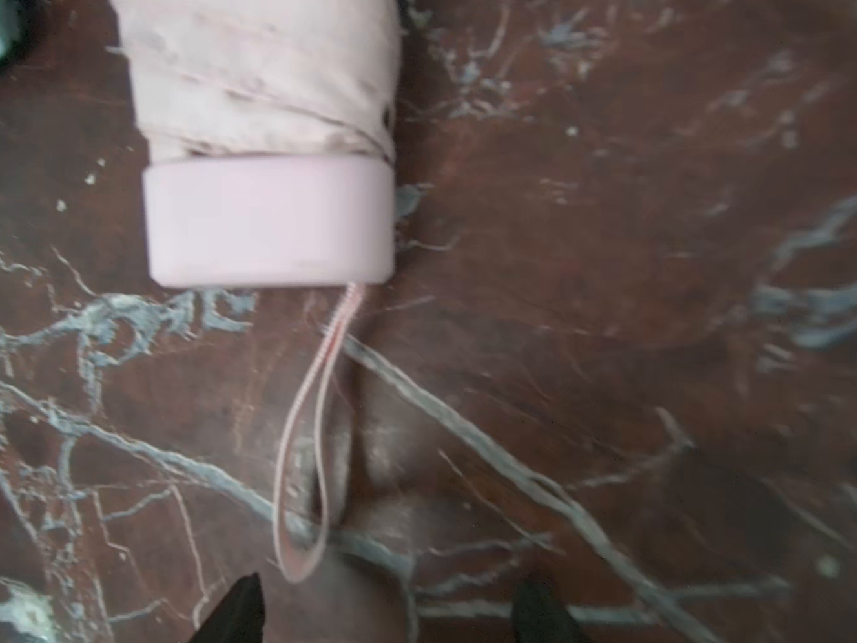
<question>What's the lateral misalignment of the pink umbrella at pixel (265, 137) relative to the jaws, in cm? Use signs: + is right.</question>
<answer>-2.4</answer>
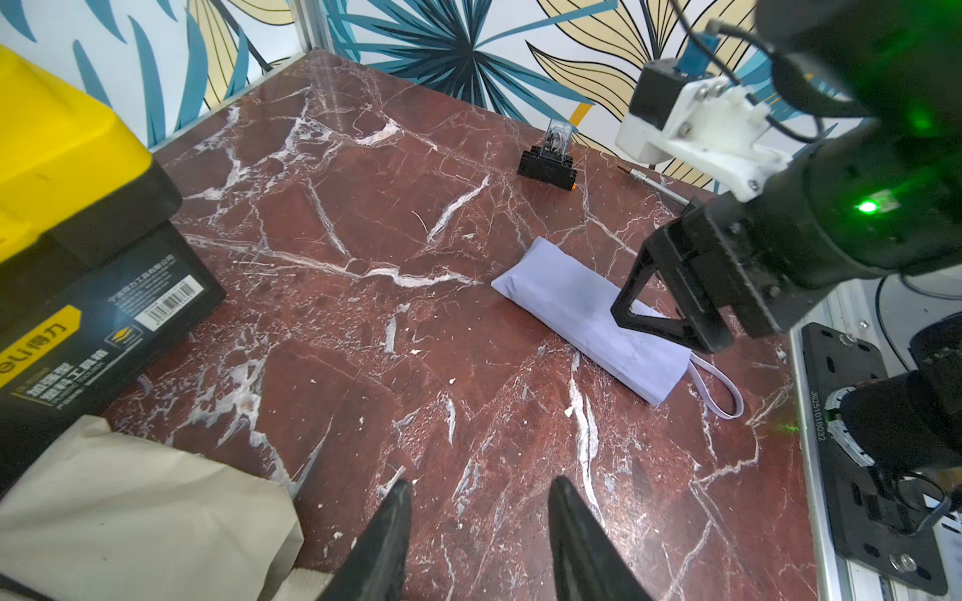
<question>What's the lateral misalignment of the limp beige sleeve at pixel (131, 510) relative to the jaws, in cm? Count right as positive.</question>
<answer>-21.2</answer>
